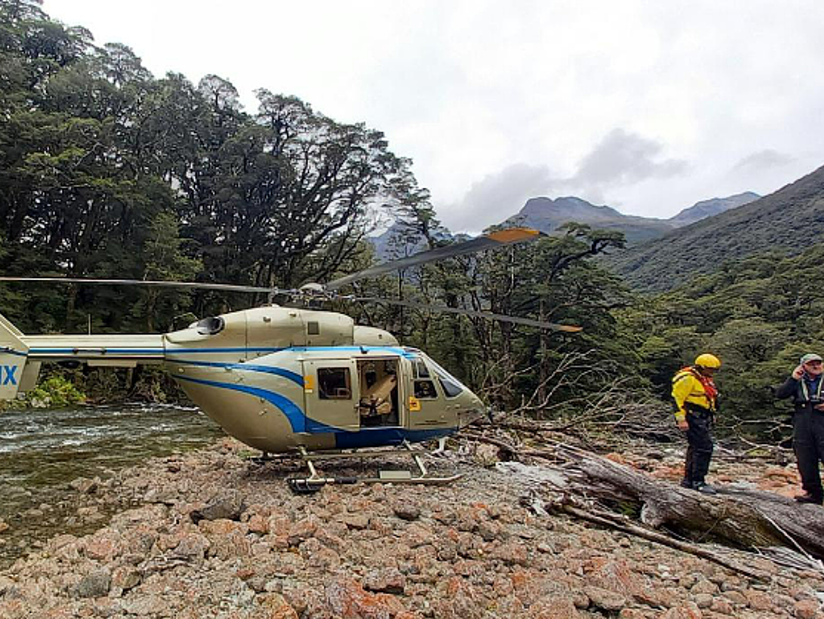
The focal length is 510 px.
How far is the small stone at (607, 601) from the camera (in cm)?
367.4
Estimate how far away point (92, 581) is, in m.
3.861
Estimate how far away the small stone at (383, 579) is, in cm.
389.5
